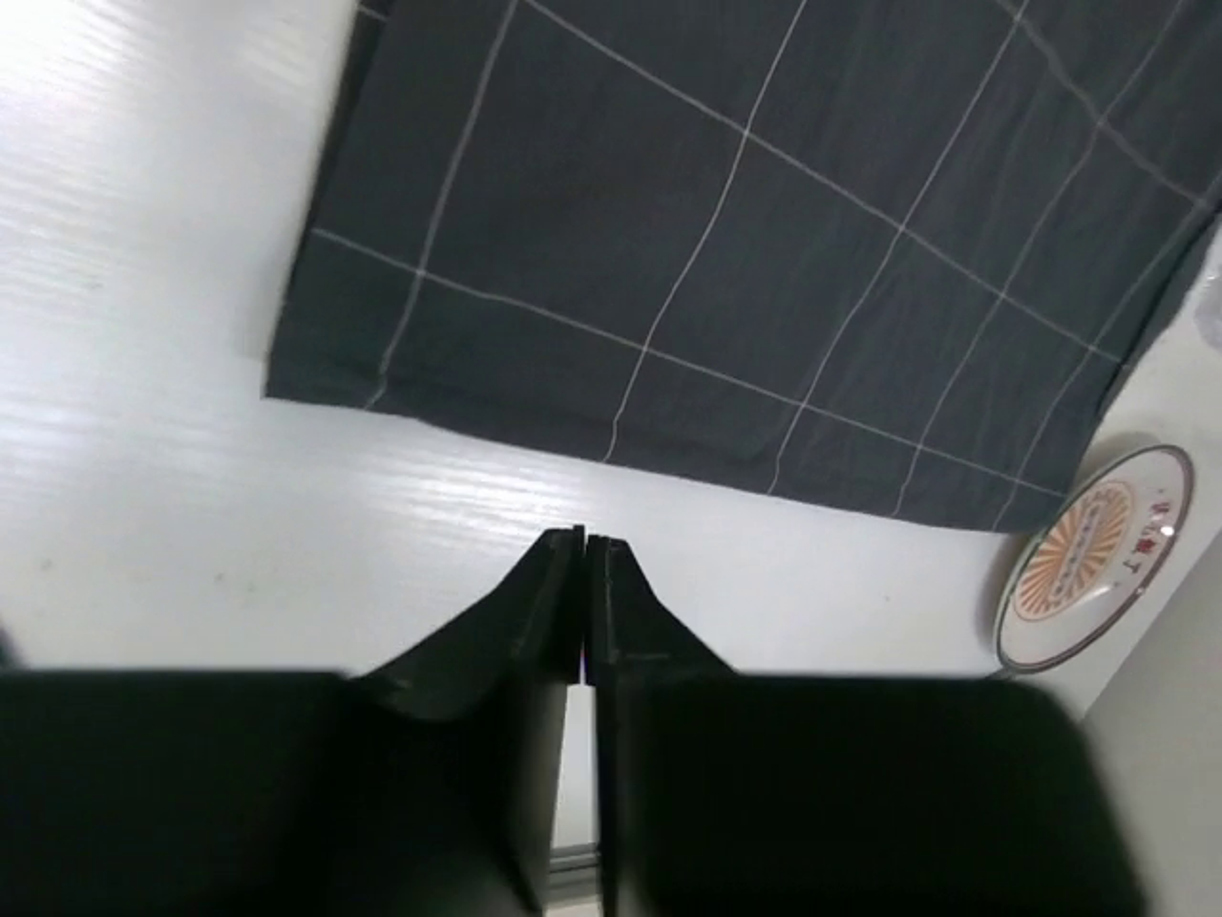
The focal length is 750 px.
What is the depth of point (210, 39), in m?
0.196
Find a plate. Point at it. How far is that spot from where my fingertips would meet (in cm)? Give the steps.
Where the fingertips would meet: pixel (580, 549), depth ≈ 14.9 cm
Plate: pixel (1083, 572), depth ≈ 57.9 cm
Ahead = object depth − fingertip depth = 57.9 − 14.9 = 43.0 cm
Right of the fingertips ≈ 37.4 cm
Down from the fingertips ≈ 6.7 cm
Straight-line distance = √(ahead² + right² + down²) = √(43.0² + 37.4² + 6.7²) = 57.4 cm
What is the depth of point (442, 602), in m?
0.319
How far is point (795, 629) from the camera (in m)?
0.448
